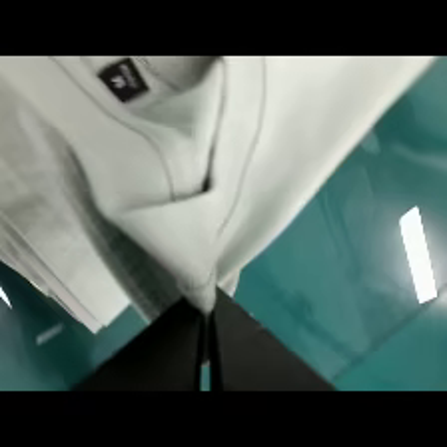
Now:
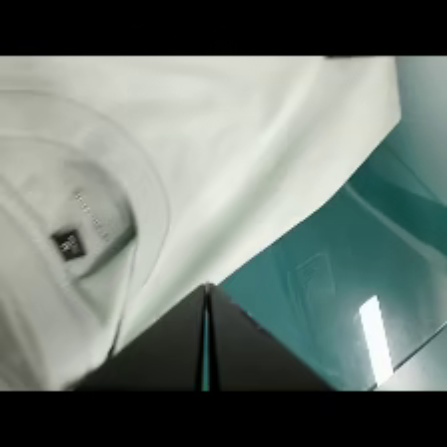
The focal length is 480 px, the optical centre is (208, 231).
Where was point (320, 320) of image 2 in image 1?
[358, 239]
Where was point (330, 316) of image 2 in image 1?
[369, 234]
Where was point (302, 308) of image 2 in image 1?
[338, 228]
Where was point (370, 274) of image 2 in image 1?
[412, 186]
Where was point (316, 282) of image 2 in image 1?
[353, 199]
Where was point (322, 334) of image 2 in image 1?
[360, 254]
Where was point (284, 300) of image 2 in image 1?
[318, 220]
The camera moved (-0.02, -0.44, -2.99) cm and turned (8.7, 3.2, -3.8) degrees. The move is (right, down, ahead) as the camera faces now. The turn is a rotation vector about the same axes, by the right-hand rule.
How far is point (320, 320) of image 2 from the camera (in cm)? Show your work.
Match in image 1: (358, 239)
Lens distortion: small
Corrected for the turn = (358, 239) rotated by (-8.7, -3.2, 3.8) degrees = (328, 321)
Parallax in x = 328 - 320 = 8 px, too small to triangulate
Depth ≈ 43.2 cm
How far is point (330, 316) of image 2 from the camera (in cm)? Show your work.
Match in image 1: (369, 234)
Lens distortion: small
Corrected for the turn = (369, 234) rotated by (-8.7, -3.2, 3.8) degrees = (339, 317)
Parallax in x = 339 - 330 = 9 px, too small to triangulate
Depth ≈ 43.7 cm
